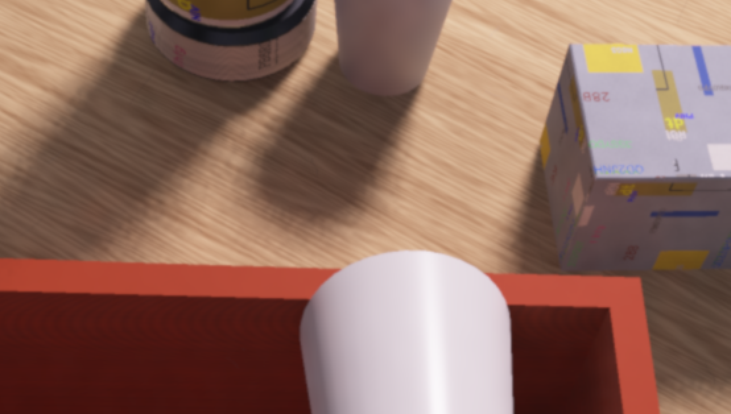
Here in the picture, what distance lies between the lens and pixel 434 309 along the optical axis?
407 millimetres

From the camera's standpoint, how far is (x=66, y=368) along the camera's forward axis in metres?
0.476

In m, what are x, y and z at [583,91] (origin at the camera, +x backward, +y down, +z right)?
(-0.556, -0.050, 0.095)

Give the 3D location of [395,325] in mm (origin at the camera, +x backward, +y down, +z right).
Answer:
(-401, 37, 9)

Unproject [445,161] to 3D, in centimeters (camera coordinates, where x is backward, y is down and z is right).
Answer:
(-62.2, -2.2, 3.9)

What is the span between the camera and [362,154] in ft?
2.037

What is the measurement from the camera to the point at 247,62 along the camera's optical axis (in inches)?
24.58

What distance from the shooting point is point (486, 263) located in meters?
0.591

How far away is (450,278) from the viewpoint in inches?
16.49

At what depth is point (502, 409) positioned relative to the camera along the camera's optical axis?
39.4 centimetres

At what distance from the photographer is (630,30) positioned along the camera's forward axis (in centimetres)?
68.0

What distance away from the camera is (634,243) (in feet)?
1.883
